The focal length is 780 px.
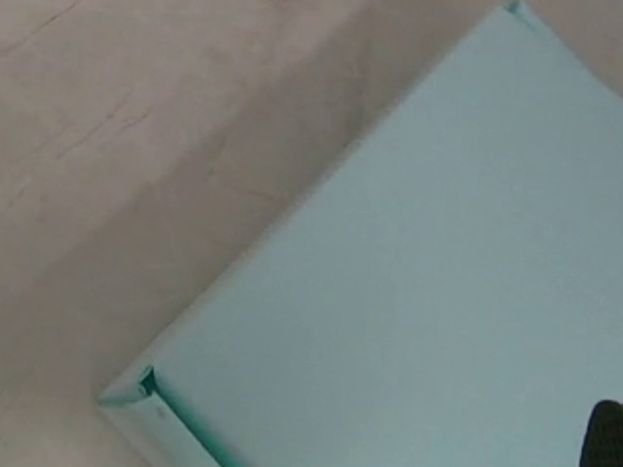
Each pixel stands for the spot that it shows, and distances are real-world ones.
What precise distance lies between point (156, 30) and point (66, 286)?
0.08m

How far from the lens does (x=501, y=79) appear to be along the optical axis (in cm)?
20.8

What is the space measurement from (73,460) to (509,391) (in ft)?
0.32

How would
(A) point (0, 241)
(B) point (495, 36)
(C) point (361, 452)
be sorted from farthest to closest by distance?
(B) point (495, 36) → (A) point (0, 241) → (C) point (361, 452)

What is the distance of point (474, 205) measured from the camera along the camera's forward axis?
0.624 feet

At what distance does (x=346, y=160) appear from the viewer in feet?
0.60

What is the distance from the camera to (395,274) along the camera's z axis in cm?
17.7

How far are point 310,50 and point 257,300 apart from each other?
0.333 ft

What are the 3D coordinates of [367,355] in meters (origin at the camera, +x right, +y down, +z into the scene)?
(0.011, 0.025, 0.167)

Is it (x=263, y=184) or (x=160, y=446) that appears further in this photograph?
(x=263, y=184)

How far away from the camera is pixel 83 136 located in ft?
0.64

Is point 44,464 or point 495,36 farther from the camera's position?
point 495,36

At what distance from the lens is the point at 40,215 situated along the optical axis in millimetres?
186

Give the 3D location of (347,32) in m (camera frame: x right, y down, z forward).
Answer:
(0.011, -0.064, 0.244)

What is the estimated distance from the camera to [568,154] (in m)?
0.20

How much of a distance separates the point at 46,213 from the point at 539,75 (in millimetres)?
134

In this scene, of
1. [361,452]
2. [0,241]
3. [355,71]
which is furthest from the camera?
[355,71]

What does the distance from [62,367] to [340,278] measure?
69 mm

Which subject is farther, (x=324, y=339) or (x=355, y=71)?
(x=355, y=71)

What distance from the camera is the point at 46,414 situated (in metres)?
0.18

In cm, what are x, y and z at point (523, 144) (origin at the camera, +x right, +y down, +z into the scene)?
(5.2, -2.3, 20.2)

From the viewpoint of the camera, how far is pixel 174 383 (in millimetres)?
152

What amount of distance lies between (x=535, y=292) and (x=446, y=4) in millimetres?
121
